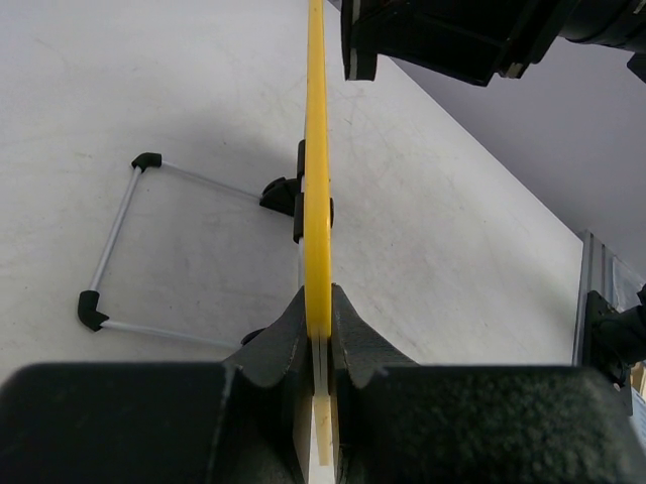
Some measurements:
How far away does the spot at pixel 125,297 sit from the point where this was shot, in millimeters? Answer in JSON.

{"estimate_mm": 254}

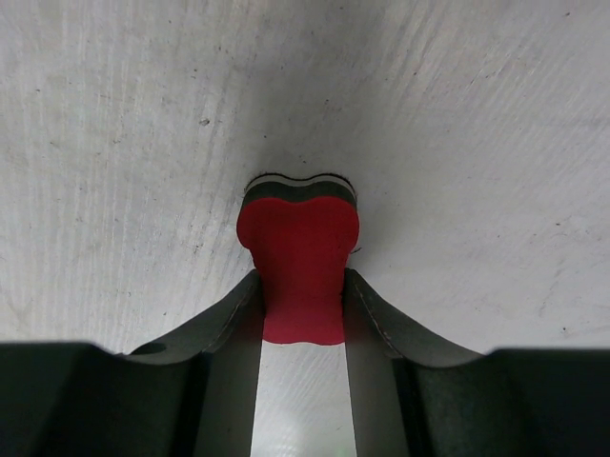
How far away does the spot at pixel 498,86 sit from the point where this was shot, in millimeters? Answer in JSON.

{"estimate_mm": 104}

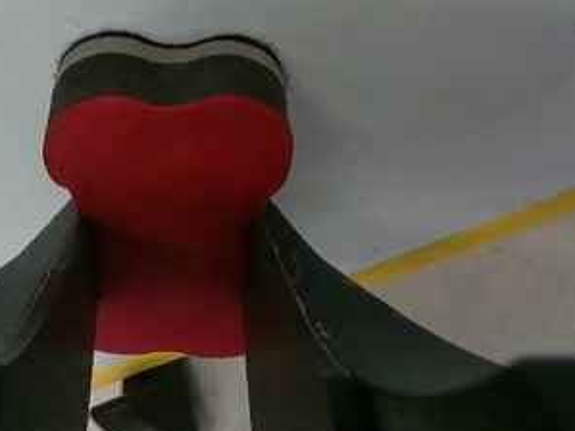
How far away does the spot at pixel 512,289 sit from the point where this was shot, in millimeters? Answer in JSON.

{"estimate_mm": 181}

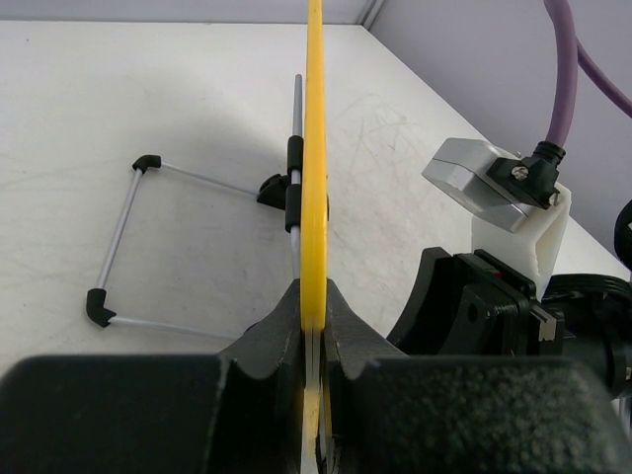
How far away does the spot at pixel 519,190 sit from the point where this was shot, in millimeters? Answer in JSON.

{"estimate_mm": 151}

